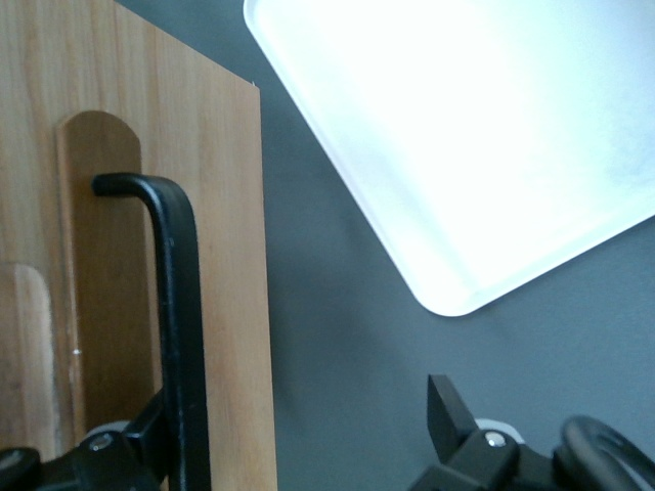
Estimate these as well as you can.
How far is the handle at (x=175, y=307) to the point at (x=63, y=397)? Give it in cm. No need to be exact. Just the number.
5

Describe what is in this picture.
A light wooden board with a black handle stands at the left, a white tray with rounded corners lies at the upper right on a blue-grey surface, and black gripper parts show along the bottom edge.

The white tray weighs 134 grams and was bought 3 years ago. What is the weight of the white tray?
The white tray weighs 134 grams.

I need to know which of the handle at (x=175, y=307) and the point at (x=538, y=179) is farther from the camera.
point at (x=538, y=179)

How far back from the lens is the point at (x=381, y=201)? Give it in cm. No need to be exact. Just the number.
37

The point at (x=90, y=71) from the point at (x=30, y=29), distance? Give it in cm. No need to be exact. Just the number.
2

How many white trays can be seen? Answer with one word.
One

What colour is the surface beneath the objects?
Dark blue-grey

